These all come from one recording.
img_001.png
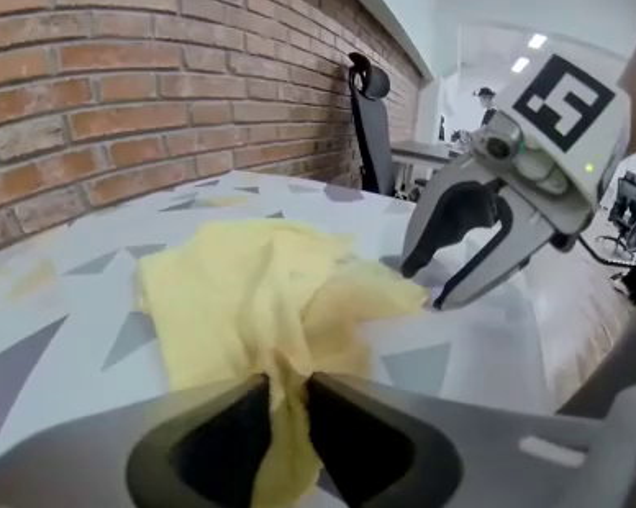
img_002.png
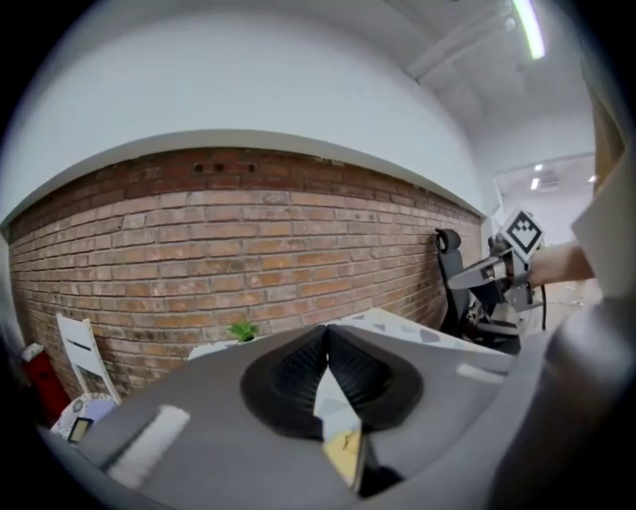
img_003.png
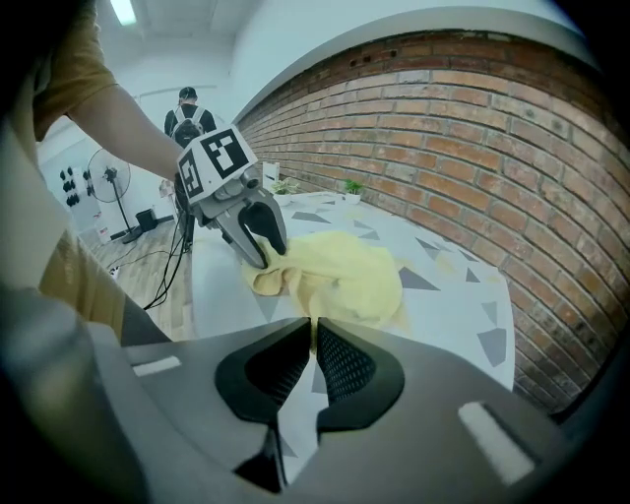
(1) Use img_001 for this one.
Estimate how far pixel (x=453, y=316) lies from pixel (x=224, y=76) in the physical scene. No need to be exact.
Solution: 25 in
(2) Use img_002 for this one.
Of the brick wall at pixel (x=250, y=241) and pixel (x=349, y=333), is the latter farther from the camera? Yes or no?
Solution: No
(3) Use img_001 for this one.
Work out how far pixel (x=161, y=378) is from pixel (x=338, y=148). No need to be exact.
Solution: 43 in
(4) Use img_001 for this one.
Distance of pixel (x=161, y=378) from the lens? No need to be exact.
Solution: 5 in
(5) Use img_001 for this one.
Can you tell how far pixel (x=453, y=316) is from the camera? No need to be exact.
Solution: 7 in
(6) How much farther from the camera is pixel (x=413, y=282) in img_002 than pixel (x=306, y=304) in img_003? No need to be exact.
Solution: 25 in
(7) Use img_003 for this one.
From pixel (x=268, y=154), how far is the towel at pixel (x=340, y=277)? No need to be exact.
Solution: 57 in
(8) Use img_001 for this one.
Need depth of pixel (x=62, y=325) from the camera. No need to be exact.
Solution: 5 in
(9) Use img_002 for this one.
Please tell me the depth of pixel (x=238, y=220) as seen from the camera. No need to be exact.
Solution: 19 in
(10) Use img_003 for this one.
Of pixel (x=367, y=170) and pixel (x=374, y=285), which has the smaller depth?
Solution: Pixel (x=374, y=285)
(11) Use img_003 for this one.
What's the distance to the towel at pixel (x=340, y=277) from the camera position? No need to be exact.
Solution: 9 in
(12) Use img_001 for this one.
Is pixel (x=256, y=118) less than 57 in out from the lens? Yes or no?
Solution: Yes
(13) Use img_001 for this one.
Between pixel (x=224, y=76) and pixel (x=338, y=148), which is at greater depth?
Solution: Pixel (x=338, y=148)
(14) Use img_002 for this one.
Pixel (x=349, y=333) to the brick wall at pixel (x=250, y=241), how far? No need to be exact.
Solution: 19 in
